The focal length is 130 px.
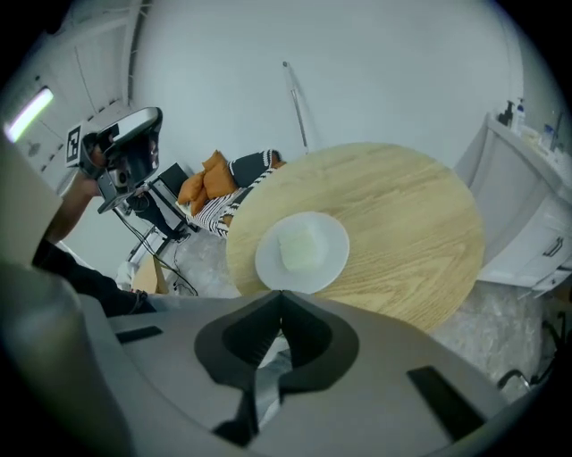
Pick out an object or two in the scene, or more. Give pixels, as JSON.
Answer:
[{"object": "plate", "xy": [303, 253]}]

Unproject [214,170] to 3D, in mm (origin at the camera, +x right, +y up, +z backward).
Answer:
(-807, 629, -1364)

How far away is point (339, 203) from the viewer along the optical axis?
9.99 inches

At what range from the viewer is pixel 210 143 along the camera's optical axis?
123.4 centimetres

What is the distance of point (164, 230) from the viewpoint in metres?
1.731

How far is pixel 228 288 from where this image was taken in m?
1.042

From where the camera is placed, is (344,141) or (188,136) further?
(188,136)

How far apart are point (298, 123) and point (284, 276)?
36.20 inches

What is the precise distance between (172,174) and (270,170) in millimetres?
1818

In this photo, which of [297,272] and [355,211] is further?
[355,211]

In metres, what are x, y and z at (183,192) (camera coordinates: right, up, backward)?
(-1.337, 0.437, -1.506)

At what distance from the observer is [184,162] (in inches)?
70.43

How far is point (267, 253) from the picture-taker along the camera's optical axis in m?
0.236

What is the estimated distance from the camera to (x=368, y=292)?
0.136 m

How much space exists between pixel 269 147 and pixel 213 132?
2.193 ft

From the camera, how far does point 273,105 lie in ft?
2.319

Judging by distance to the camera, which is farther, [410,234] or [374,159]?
[374,159]

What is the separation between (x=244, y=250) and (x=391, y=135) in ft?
2.942
